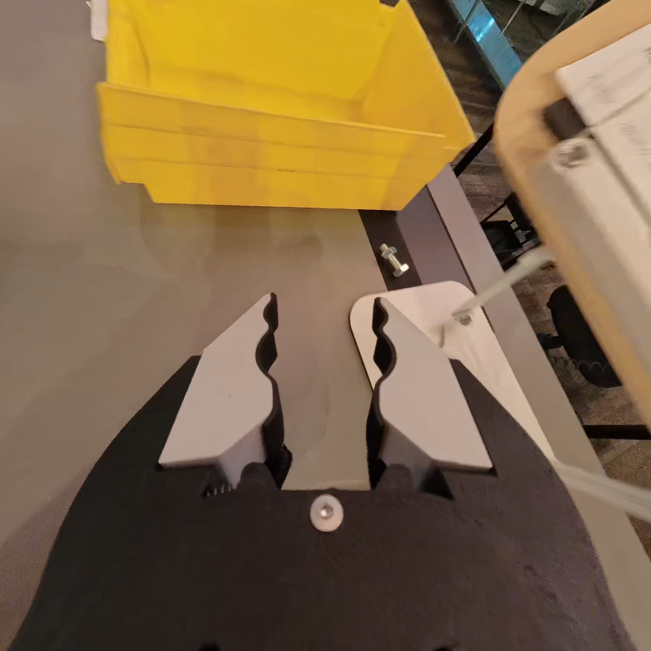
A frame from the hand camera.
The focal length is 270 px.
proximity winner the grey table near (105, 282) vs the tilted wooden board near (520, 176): tilted wooden board
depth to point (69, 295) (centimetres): 19.9
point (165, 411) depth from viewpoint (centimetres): 7.3
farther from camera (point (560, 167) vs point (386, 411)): point (560, 167)
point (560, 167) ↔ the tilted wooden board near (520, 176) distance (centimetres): 2.7
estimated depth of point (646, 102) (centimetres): 12.1
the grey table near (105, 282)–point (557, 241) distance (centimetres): 29.1
